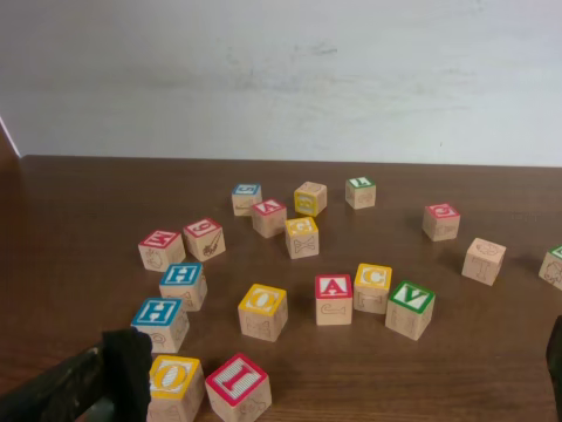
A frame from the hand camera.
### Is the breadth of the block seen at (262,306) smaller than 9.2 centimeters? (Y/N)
Y

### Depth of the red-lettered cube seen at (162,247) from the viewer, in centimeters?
about 36.4 centimeters

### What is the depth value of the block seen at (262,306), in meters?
about 0.299 meters

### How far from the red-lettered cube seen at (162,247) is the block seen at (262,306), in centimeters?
about 13.3 centimeters

